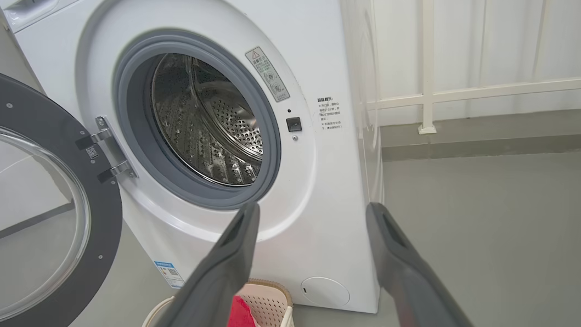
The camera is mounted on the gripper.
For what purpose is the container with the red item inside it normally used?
It is normally used for holding or carrying items such as laundry.

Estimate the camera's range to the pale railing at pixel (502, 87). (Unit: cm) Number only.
96.7

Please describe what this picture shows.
A gripper is positioned in front of a white front-loading washing machine with its door open, with a basket holding a red item below it on a grey floor.

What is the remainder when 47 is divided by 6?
Five

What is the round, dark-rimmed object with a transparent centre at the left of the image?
An open appliance door

